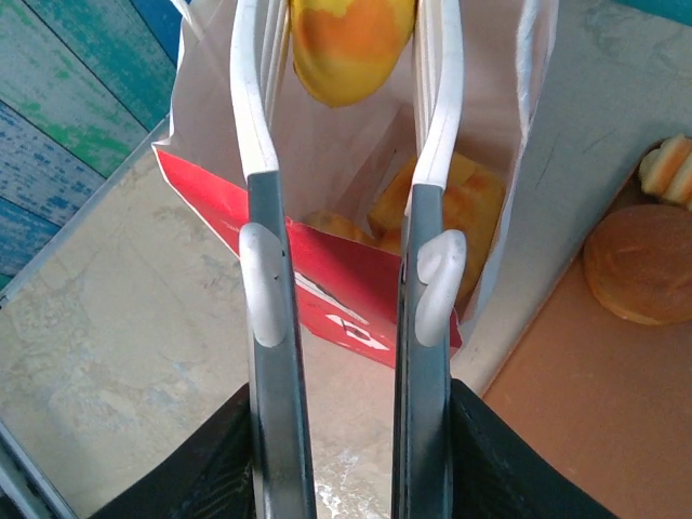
Which way, left or right, should you tell someone standing in front of the camera and facing it to turn so the tray near (591, 386) is straight ahead?
Left
If the left and right halves of the photo were swapped, would the round bun near (638, 253) end up in the left half?
Yes
Swiping the round bun near (638, 253) away from the gripper: right or left, from the camera's view?
Right
